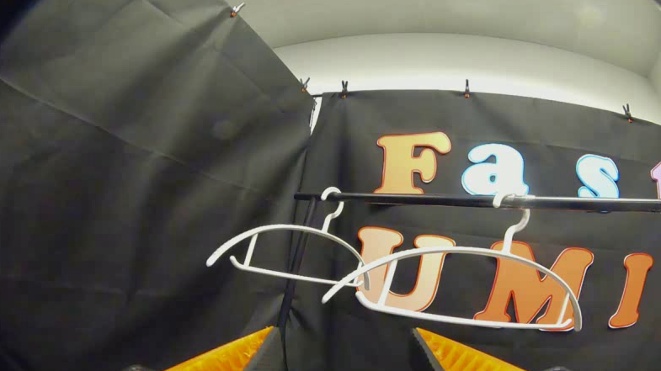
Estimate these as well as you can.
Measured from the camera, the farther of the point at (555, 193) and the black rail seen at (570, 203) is the point at (555, 193).
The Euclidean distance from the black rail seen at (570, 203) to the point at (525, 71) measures 1.960 meters.
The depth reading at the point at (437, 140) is 0.886 meters.
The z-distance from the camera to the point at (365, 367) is 0.713 meters.
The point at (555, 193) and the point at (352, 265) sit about 0.751 meters from each other.
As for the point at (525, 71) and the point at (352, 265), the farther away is the point at (525, 71).
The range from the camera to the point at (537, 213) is 0.634 meters.
